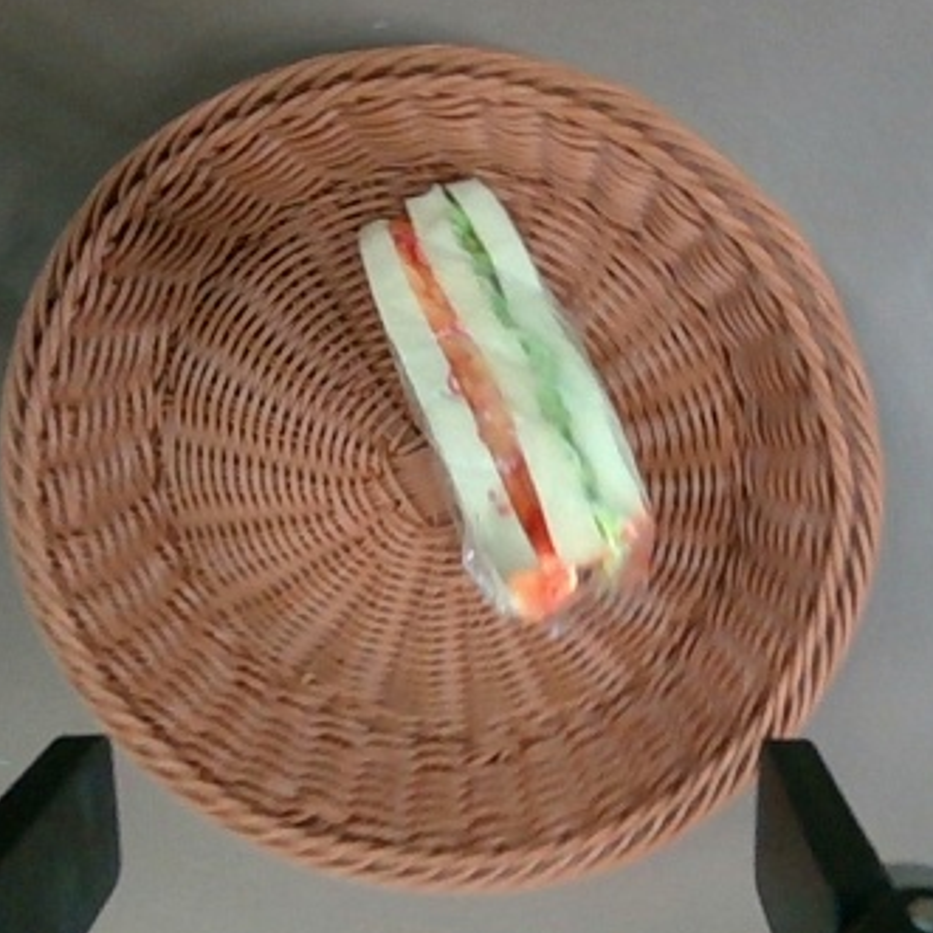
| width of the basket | 29 cm |
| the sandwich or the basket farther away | the basket |
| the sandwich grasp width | 5 cm |
